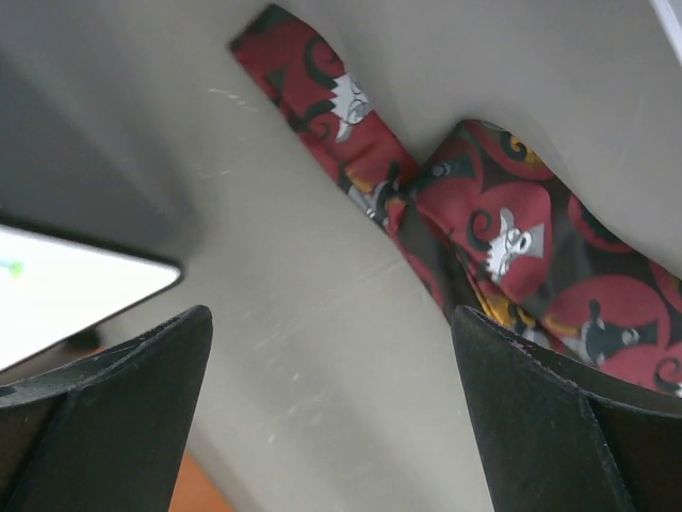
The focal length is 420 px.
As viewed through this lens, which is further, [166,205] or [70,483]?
[166,205]

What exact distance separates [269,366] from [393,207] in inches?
6.14

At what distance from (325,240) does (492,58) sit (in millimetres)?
141

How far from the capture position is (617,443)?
0.205ft

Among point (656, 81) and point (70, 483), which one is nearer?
point (70, 483)

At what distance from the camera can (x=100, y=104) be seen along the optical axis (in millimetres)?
258

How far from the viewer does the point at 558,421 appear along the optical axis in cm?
7.9

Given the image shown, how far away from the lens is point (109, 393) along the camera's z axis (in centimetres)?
8.1

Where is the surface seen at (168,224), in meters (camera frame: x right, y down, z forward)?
(-0.116, -0.024, 0.280)

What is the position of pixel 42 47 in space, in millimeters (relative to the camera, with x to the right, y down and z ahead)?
(-182, -129, 251)

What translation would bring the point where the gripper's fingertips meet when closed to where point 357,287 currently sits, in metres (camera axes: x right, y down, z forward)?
(0.015, -0.002, 0.129)

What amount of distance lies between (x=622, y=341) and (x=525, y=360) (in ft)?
0.602

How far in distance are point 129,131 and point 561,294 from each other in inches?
11.00

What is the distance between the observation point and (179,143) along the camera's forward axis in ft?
0.855

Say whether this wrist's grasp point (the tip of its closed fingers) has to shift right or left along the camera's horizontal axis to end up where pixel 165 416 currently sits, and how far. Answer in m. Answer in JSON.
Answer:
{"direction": "left", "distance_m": 0.042}

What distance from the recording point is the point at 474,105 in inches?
9.14

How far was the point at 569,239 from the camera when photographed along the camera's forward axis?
0.768 ft

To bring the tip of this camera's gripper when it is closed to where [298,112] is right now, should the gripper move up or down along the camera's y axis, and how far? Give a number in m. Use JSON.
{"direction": "up", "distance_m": 0.091}

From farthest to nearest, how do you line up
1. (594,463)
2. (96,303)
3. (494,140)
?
(96,303) > (494,140) > (594,463)

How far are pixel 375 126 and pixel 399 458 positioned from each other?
247mm

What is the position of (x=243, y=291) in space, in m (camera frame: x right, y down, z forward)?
(-0.068, 0.022, 0.290)

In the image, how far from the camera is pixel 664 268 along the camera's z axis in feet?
0.771

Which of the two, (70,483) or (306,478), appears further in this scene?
(306,478)

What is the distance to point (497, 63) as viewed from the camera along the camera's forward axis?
0.735 ft

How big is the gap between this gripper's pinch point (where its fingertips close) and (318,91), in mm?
111

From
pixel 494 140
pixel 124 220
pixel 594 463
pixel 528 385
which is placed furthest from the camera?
pixel 124 220

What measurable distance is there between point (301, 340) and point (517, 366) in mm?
215
